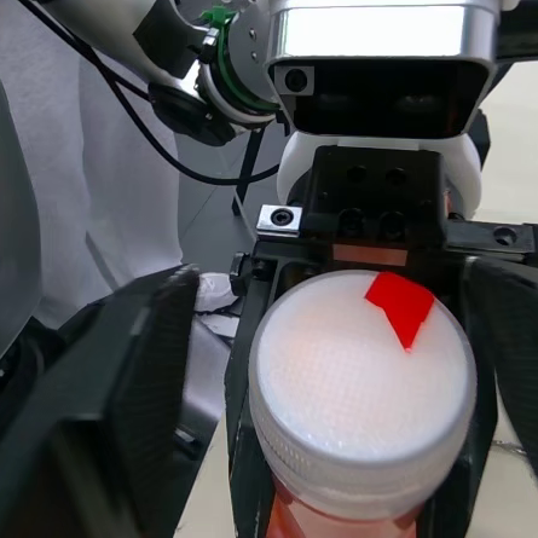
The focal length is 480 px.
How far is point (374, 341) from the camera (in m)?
0.08
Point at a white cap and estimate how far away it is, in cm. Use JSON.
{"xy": [363, 417], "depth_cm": 7.2}
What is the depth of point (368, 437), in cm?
7.0
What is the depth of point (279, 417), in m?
0.07
